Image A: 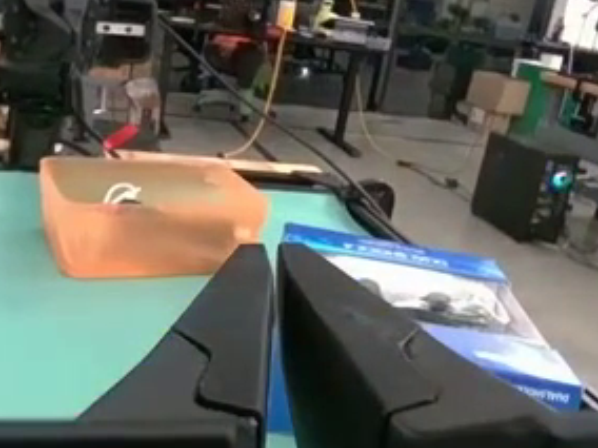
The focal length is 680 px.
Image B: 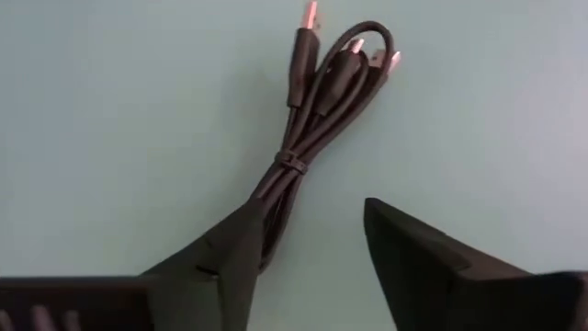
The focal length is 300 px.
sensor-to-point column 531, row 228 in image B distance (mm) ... 122
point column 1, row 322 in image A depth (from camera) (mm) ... 441
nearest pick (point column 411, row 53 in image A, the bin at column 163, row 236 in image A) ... bin at column 163, row 236 in image A
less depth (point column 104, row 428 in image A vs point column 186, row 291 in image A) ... point column 104, row 428 in image A
